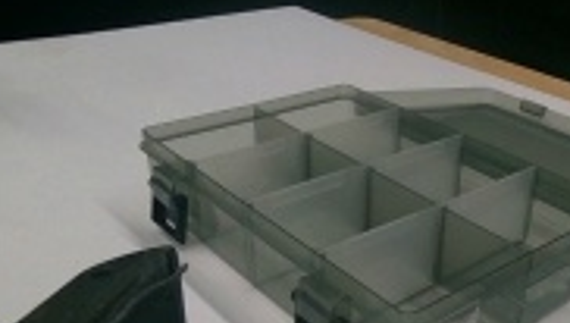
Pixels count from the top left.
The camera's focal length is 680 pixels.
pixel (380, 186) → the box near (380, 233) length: 5cm.
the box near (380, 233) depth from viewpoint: 26cm.
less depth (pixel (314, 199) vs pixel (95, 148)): Pixel (314, 199).
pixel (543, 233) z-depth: 31cm.
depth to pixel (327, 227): 31cm.
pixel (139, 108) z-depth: 50cm.
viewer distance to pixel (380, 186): 31cm.
